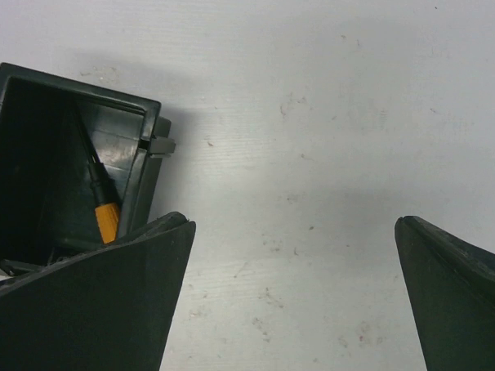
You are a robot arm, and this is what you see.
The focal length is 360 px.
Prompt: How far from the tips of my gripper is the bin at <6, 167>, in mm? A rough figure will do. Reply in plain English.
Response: 267 millimetres.

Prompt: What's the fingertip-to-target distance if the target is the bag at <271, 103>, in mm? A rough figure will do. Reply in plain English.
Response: The camera can't see the bag from here.

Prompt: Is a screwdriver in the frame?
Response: Yes

